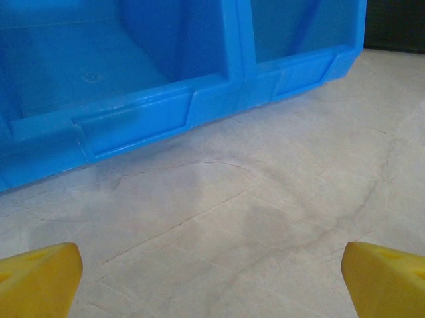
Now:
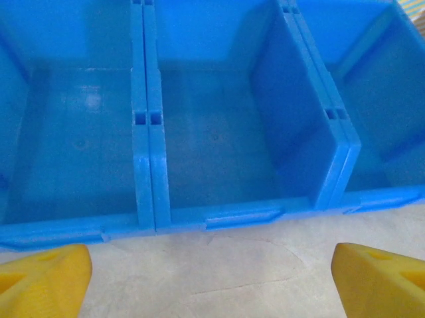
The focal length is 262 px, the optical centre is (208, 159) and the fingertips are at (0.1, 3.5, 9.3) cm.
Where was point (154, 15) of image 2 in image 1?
out of view
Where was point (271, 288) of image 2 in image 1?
[222, 211]
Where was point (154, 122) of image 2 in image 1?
out of view
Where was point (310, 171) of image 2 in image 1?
[208, 40]
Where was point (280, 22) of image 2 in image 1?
out of view
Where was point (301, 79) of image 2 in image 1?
out of view
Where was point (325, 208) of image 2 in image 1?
[244, 78]
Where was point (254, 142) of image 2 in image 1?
[145, 73]
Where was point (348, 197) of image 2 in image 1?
[265, 65]
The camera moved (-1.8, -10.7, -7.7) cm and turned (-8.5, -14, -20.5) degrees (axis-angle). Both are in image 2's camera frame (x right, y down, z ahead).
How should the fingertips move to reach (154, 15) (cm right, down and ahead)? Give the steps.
In image 1: out of view, so can't triangulate
Estimated depth ~ 23.6 cm
Right of the camera ~ -5.0 cm
Down from the camera ~ -13.2 cm
From the fingertips = (right, down, depth) - fingertips = (-5.0, -13.2, 23.6) - (0.1, 3.5, 9.3) = (-5.1, -16.7, 14.3) cm
Would closing now pinch that exact spot? no
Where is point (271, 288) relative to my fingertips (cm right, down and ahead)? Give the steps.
In image 1: (222, 211)
Lens distortion: small
With the camera's turn undone = (222, 211) rotated by (8.5, 14, 20.5) degrees = (273, 186)
Shift in y = 186 - 288 = -102 px
Pixels from centre = 186 - 159 = 27 px
Depth = (focal length * move down - pixels from centre * move ahead) / shift = (262 * (-10.7) - 27 * (-7.7)) / (-102) = (-2803.4 - (-207.9)) / (-102) = -2595.5 / (-102) = 25.4 cm
Right of the camera = (x - centre x) * depth / focal length = (271 - 208) * 25.4 / 262 = 6.1 cm
Down from the camera = (y - centre y) * depth / focal length = (288 - 159) * 25.4 / 262 = 12.5 cm
From the fingertips = (right, down, depth) - fingertips = (6.1, 12.5, 25.4) - (0.1, 3.5, 9.3) = (6.0, 9.0, 16.1) cm
Would closing now pinch that exact spot? no
